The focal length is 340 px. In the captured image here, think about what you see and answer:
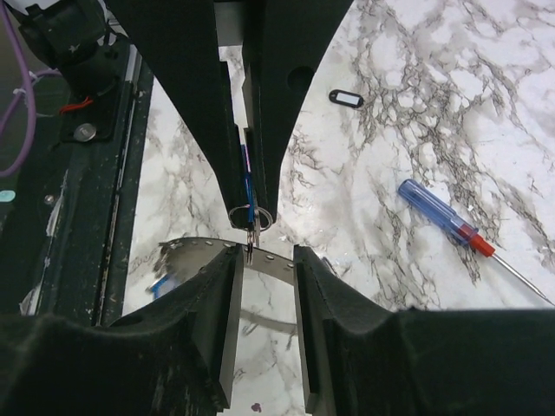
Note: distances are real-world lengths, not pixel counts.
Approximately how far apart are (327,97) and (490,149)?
223 millimetres

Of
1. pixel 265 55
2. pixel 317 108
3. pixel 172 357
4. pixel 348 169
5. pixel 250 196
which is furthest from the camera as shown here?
pixel 317 108

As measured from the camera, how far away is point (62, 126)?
462 mm

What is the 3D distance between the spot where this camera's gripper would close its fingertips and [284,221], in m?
0.248

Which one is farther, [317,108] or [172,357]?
[317,108]

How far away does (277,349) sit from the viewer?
0.337m

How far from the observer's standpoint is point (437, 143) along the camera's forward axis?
0.438 metres

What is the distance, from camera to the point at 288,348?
33.7 cm

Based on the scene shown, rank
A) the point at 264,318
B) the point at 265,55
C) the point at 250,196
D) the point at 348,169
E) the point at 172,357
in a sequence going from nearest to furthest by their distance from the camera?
the point at 172,357
the point at 265,55
the point at 250,196
the point at 264,318
the point at 348,169

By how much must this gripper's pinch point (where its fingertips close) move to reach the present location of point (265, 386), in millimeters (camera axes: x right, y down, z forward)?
(-8, 149, 175)

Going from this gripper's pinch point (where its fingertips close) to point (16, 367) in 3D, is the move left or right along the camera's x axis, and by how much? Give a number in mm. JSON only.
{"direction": "left", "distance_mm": 19}

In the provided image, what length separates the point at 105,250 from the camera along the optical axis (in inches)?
15.39

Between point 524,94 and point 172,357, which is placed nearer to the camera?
point 172,357

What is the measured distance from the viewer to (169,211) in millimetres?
407

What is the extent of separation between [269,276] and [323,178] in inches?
5.40

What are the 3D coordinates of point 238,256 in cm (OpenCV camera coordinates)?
(-1.8, 1.9, 14.5)

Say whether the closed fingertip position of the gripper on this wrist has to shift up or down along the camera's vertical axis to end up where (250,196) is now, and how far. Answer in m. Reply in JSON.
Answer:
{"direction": "up", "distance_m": 0.025}

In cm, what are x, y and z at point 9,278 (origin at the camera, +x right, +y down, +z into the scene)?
(-30.1, 7.6, 37.3)

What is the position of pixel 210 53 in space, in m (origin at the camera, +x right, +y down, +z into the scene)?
(-0.017, -0.038, 0.082)

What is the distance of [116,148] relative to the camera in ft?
1.478

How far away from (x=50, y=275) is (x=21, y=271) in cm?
3.3

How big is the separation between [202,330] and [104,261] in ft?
1.163

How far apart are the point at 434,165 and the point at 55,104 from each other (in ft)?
1.734

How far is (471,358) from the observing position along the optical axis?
3.0 cm

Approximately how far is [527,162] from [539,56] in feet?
0.657

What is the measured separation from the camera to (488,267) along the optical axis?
1.203ft

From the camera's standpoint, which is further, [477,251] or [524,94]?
[524,94]
